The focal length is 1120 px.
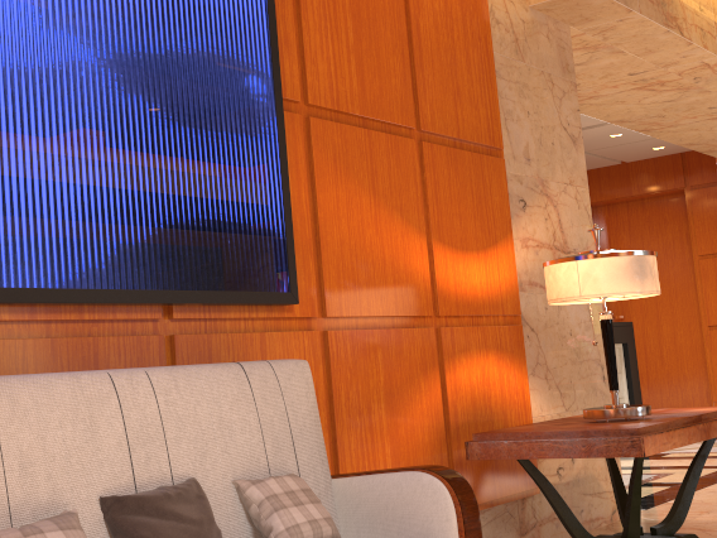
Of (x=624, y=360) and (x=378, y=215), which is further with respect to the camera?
(x=624, y=360)

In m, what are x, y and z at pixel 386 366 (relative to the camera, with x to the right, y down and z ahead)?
(0.11, 0.38, 4.38)

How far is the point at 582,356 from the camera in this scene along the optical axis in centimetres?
598

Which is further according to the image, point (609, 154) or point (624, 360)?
point (609, 154)

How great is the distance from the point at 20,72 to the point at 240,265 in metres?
1.00

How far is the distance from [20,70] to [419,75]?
225 cm

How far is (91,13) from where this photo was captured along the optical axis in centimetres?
323

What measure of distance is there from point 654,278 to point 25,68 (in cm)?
268

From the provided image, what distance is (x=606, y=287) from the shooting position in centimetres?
449

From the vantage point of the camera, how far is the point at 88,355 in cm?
314

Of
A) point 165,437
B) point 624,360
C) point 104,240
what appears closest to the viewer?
point 165,437

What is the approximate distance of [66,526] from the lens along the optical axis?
2.49m

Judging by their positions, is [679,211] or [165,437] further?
[679,211]

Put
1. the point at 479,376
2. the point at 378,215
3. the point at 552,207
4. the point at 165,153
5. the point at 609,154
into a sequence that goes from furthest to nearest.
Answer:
1. the point at 609,154
2. the point at 552,207
3. the point at 479,376
4. the point at 378,215
5. the point at 165,153

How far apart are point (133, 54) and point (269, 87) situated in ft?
2.16

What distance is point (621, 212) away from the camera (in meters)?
13.9

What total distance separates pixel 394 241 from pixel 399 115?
1.82 feet

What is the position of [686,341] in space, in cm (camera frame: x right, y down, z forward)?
(382, 84, 1344)

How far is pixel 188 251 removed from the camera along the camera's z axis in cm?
345

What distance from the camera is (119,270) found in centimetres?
320

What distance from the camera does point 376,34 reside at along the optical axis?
15.2 feet

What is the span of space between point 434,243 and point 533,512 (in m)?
1.42

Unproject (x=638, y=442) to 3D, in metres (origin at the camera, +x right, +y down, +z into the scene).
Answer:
(0.99, 0.62, 4.09)
